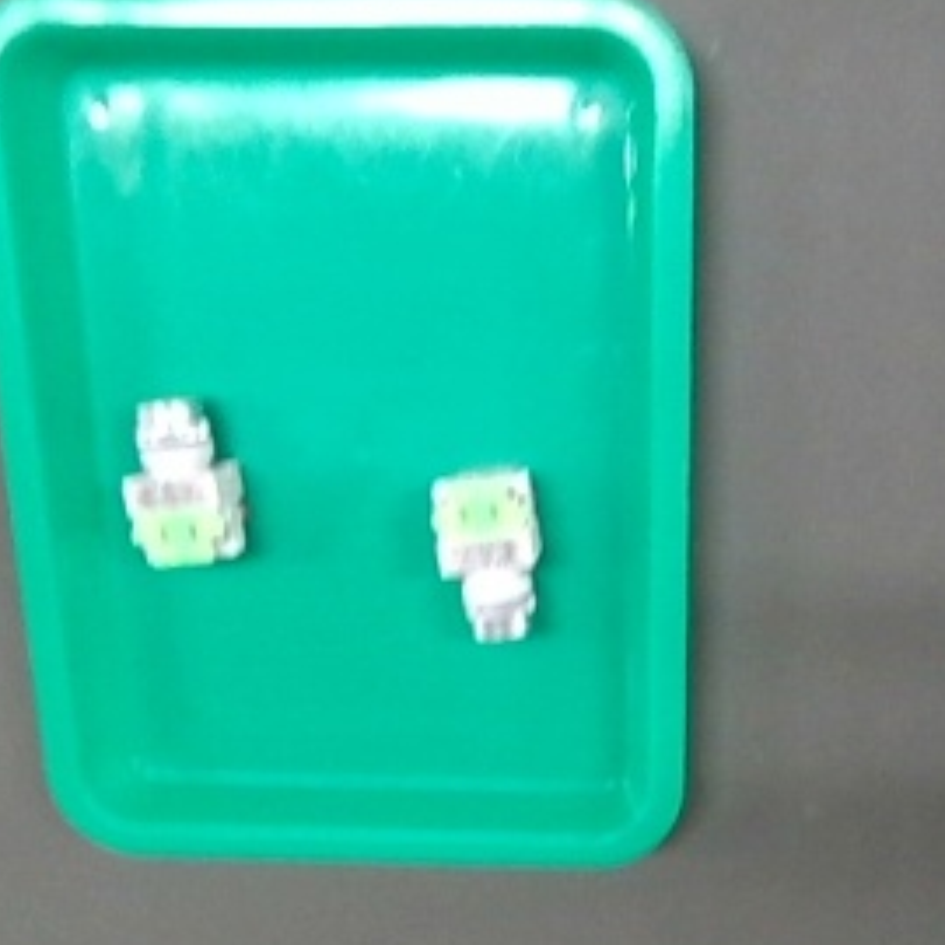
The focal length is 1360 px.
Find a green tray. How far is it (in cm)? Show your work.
Position in the image: (358, 218)
Edge pixels: (1, 425), (687, 425)
Span in pixels = 687 - 1 = 686 px
Real span: about 26.3 cm
Depth = focal length * real span / span in pixels = 1360 * 26.3 / 686 = 52.1 cm
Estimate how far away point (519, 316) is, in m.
0.526
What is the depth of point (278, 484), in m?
0.550
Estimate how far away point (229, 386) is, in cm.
53.9
